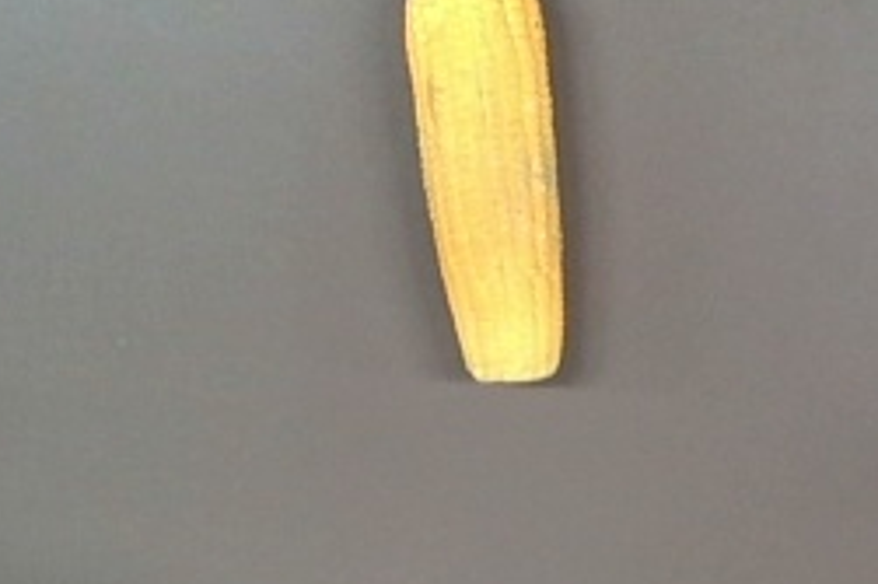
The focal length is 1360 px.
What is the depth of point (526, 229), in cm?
50.1
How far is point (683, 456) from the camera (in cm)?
56.1
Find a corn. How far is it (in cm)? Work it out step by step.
Location: (470, 12)
Edges: (423, 180), (555, 164)
Size in pixels = sqrt((555 - 423)^2 + (180 - 164)^2) = 133 px
Physical size ≈ 4.9 cm
Distance from the camera = focal length * physical size / size in pixels = 1360 * 4.9 / 133 = 50.1 cm
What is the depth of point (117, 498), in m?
0.56
